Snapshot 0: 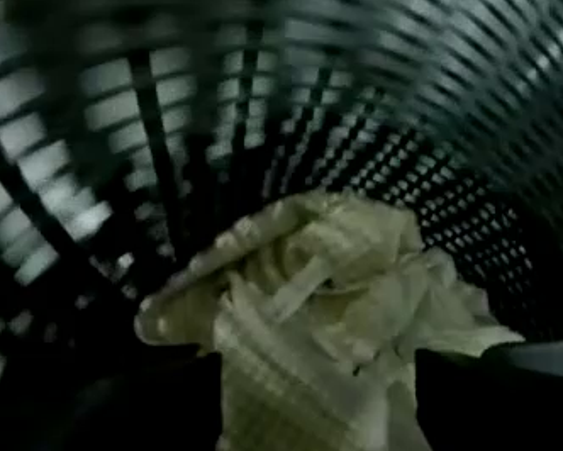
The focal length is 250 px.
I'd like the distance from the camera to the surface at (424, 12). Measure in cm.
7.9 centimeters
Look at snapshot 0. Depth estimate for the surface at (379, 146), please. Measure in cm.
15.5 centimeters
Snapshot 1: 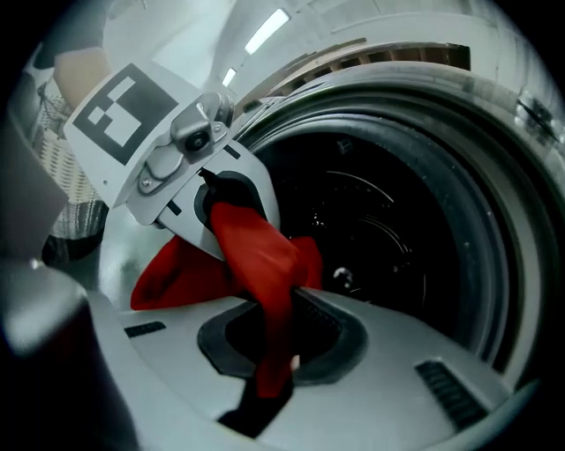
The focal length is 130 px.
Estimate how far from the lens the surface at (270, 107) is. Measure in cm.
57.2 centimeters
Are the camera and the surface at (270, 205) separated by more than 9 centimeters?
Yes
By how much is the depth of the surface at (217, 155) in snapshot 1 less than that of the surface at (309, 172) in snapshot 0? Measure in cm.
5.7 centimeters
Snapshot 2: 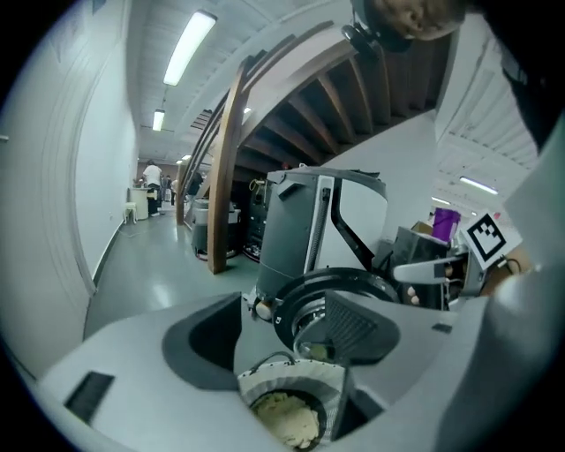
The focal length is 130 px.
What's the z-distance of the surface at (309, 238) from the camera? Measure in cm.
65.2 centimeters
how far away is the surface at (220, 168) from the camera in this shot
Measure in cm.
104.8 centimeters
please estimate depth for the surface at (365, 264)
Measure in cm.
58.5 centimeters
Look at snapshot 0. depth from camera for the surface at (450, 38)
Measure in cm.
8.8 centimeters
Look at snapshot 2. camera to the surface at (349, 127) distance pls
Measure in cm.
123.0 centimeters
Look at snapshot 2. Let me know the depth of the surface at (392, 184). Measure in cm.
133.3 centimeters
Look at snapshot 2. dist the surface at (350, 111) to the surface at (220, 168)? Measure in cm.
144.7 centimeters
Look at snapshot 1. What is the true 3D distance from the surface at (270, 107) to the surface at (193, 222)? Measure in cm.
76.1 centimeters
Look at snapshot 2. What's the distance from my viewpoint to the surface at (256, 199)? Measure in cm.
165.0 centimeters
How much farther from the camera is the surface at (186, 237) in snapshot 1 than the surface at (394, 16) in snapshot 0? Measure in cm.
2.3 centimeters
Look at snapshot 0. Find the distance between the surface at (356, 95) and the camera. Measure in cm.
12.0 centimeters
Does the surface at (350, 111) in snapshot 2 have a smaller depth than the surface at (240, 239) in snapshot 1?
No
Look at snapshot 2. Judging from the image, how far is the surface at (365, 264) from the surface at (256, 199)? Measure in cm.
140.1 centimeters
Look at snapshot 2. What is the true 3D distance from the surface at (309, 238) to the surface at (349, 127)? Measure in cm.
147.5 centimeters
